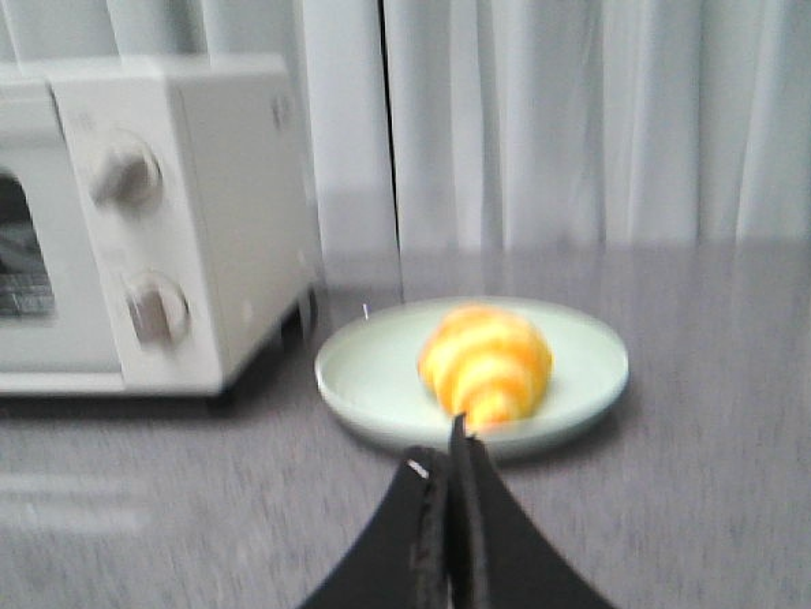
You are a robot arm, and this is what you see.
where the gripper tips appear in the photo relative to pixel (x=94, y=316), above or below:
below
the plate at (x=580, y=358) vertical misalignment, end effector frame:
down 11.9 centimetres
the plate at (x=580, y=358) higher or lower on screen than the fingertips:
higher
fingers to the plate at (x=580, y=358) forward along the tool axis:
32.0 centimetres
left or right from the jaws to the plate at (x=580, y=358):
right
